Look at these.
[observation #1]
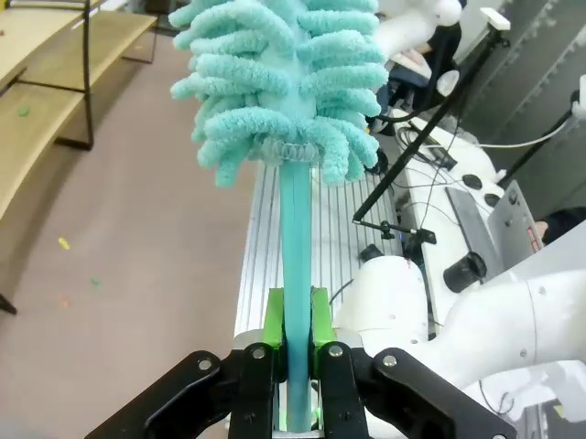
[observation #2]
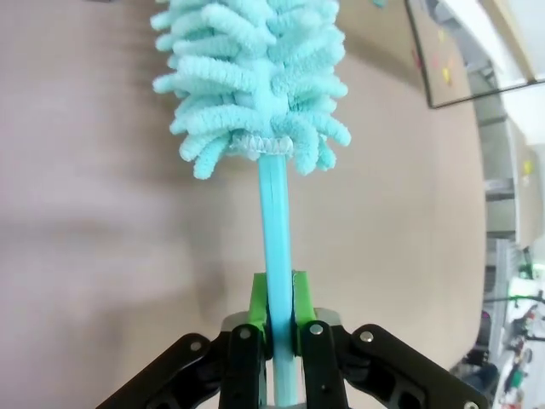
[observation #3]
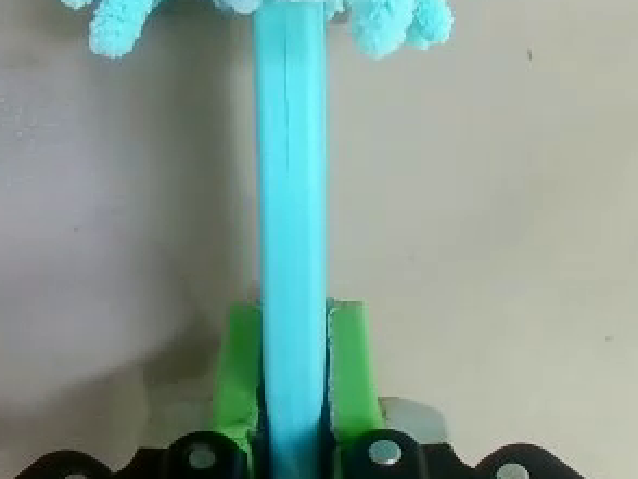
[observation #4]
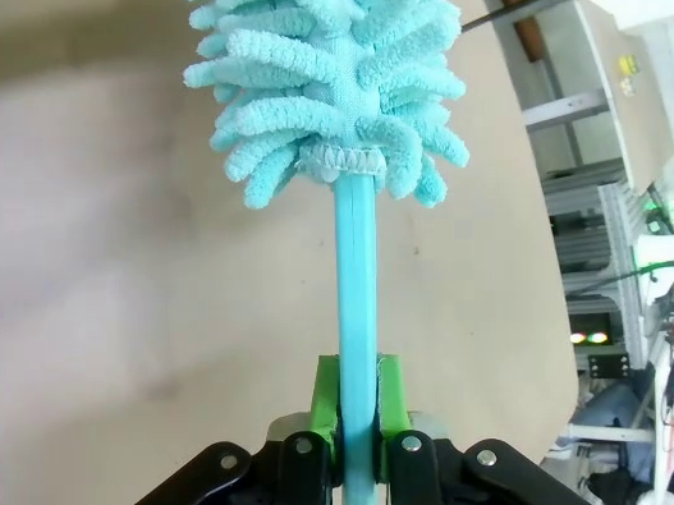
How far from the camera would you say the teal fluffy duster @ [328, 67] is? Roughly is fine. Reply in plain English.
10 cm from the camera.
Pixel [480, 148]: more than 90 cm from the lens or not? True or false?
False
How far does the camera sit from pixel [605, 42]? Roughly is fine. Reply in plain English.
Maybe 105 cm.
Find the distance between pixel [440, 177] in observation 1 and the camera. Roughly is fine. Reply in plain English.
I'd say 114 cm.
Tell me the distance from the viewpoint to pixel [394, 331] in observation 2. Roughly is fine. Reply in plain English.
It's 29 cm away.
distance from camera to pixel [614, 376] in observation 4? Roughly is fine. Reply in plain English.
115 cm, roughly.
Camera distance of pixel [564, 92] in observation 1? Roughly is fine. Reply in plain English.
About 217 cm from the camera.
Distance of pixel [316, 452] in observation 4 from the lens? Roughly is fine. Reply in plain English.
Pixel [316, 452] in observation 4 sits about 10 cm away.
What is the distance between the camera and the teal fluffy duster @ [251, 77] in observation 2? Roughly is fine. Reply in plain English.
Depth: 10 cm.
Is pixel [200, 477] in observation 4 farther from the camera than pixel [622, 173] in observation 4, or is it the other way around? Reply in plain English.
That would be pixel [622, 173] in observation 4.
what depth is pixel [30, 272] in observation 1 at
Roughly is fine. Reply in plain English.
47 cm.
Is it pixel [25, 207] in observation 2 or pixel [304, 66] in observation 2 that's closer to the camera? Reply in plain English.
Pixel [304, 66] in observation 2 is closest.
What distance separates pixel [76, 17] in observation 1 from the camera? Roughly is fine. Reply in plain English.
That's 38 cm.
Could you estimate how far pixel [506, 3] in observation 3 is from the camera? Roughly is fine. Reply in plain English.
Depth: 20 cm.
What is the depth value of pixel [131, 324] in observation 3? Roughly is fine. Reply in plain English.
Roughly 14 cm from the viewpoint.
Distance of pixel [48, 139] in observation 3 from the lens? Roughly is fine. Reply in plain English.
It's about 13 cm away.
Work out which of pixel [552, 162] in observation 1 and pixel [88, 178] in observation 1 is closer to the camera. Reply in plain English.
The nearer one is pixel [88, 178] in observation 1.
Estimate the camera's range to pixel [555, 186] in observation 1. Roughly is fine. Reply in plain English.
It's roughly 248 cm from the lens.
